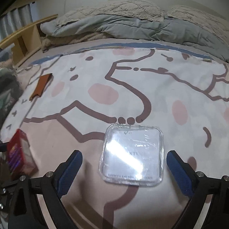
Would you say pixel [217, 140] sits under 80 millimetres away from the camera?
Nope.
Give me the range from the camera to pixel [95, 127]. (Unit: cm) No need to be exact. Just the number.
15
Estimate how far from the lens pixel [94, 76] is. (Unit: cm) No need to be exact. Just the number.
23
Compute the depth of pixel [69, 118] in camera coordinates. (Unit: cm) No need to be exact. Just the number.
17
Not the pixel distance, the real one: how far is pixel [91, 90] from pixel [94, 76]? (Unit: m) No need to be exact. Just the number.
0.05
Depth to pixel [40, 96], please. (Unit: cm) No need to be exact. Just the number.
24
